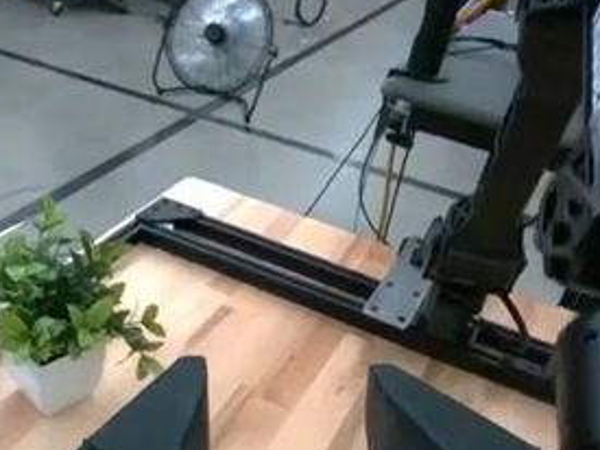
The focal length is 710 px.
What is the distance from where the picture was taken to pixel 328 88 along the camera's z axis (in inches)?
151.40

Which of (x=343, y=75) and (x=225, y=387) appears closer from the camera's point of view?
(x=225, y=387)

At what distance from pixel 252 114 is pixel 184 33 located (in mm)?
491

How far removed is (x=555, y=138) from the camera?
549 millimetres

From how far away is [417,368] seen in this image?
0.723 meters

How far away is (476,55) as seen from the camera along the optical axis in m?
1.181

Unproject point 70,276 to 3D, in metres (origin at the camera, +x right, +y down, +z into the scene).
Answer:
(-0.185, 0.041, 0.554)

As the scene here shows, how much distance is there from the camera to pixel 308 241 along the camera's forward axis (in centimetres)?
89.9

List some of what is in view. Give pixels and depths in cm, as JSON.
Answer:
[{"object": "small potted plant", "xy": [53, 306], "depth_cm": 53.8}]

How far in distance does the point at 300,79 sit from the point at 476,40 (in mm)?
2707

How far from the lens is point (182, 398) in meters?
0.087

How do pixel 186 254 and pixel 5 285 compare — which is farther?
pixel 186 254

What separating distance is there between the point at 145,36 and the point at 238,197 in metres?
3.434

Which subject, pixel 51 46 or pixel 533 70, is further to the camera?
pixel 51 46

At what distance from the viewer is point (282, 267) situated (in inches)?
32.86

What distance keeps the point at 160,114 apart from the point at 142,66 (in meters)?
0.602

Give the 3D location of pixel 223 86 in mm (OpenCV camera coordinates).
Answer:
(-372, -654, 3383)

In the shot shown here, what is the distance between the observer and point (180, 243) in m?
0.829
